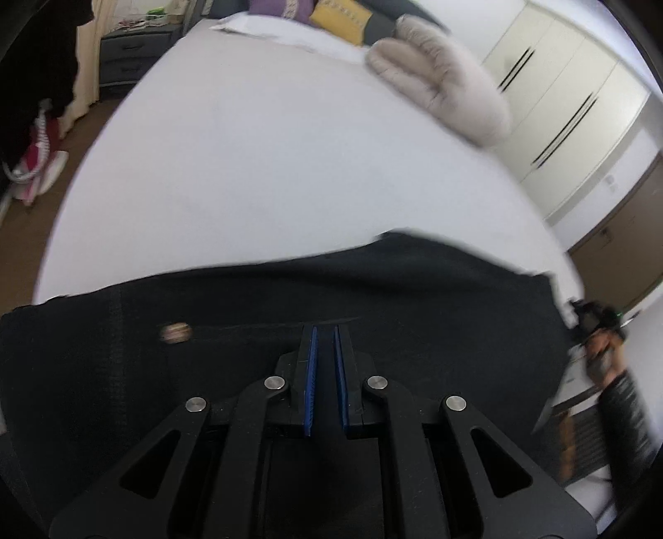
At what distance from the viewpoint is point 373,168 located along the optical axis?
421mm

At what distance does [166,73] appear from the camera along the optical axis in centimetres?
37.6

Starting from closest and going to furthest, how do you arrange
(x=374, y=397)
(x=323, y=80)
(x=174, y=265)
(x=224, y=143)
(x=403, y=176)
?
(x=374, y=397) → (x=174, y=265) → (x=224, y=143) → (x=403, y=176) → (x=323, y=80)

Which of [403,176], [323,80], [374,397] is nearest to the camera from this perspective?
[374,397]

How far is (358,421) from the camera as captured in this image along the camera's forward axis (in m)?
0.069

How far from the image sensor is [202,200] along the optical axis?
9.55 inches

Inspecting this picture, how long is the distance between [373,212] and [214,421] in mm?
324

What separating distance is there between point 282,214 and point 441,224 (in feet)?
0.958

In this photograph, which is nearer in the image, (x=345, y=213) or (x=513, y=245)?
(x=345, y=213)

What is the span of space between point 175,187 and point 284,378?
0.245 m

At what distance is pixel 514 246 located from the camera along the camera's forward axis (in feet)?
1.900

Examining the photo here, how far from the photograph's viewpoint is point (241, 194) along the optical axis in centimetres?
26.8

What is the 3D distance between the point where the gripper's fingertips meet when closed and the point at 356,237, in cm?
19.2

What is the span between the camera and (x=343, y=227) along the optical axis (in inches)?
12.01

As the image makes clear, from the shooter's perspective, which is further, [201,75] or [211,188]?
[201,75]

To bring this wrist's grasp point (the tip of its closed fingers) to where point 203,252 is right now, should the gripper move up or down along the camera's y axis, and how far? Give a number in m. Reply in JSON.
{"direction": "up", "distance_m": 0.051}

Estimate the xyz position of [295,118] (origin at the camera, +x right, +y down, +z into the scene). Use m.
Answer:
(-0.057, -0.278, 0.418)

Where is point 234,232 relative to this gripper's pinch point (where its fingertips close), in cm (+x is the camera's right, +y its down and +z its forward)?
(-8.9, -7.1, 10.8)

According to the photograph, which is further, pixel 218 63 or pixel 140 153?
pixel 218 63

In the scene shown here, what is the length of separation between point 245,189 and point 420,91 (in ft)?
3.422

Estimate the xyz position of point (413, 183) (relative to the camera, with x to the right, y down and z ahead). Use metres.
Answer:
(0.168, -0.168, 0.465)

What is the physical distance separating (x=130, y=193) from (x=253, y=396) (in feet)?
0.845

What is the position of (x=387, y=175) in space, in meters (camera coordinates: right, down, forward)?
(0.107, -0.167, 0.431)

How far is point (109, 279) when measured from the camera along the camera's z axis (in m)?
0.161

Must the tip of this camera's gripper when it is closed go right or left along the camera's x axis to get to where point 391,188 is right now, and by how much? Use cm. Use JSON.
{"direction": "right", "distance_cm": 10.9}

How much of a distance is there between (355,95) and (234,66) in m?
0.377

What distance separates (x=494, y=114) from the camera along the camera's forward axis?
2.770 feet
